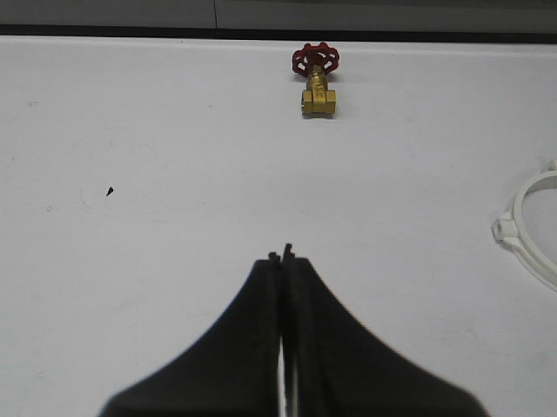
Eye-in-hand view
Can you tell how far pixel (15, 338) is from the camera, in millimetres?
314 mm.
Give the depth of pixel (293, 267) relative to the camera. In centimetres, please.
11.1 cm.
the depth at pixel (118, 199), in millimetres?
387 mm.
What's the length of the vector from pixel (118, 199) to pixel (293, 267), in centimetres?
31.4 cm.
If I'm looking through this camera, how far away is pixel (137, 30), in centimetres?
53.0 cm.
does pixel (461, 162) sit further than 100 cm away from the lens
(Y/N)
N.
